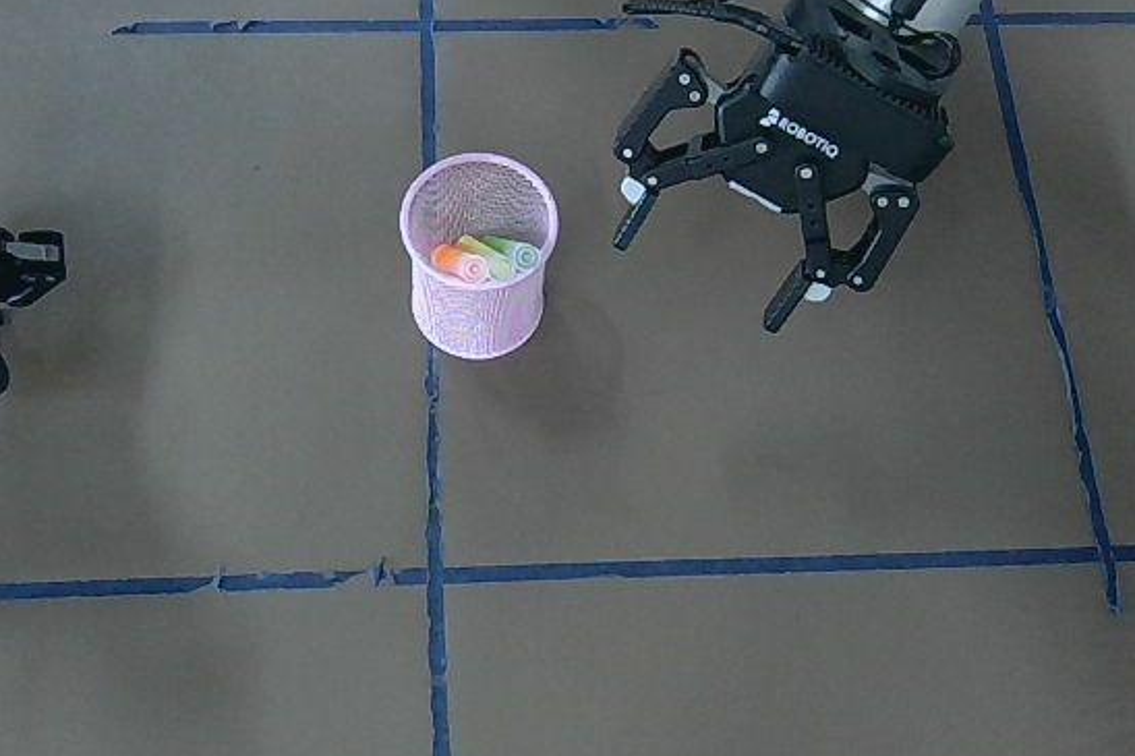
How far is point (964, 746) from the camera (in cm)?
80.8
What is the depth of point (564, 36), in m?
1.001
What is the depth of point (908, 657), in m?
0.828
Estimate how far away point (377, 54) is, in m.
0.979
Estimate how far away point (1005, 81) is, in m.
1.003
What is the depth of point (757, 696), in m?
0.813
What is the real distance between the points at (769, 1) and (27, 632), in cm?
64.9
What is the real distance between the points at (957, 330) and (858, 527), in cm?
15.7
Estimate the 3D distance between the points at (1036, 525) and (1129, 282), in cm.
18.8
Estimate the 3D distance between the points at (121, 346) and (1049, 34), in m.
0.676
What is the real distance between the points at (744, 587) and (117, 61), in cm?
54.6
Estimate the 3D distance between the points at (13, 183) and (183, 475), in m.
0.239
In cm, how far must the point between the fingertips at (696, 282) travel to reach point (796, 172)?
8.4
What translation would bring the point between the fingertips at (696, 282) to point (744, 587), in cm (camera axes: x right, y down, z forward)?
3.7, 17.2, 8.3
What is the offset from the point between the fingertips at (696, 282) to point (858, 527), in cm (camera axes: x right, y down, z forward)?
10.7, 13.8, 9.5
